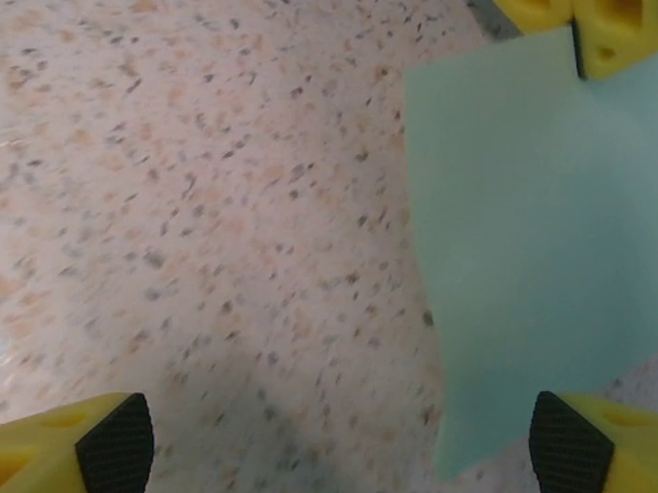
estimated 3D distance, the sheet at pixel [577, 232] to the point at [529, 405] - 5.0 cm
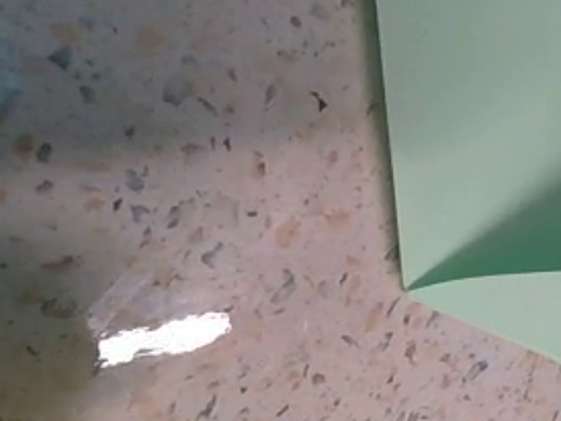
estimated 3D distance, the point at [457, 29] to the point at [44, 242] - 6.8 cm
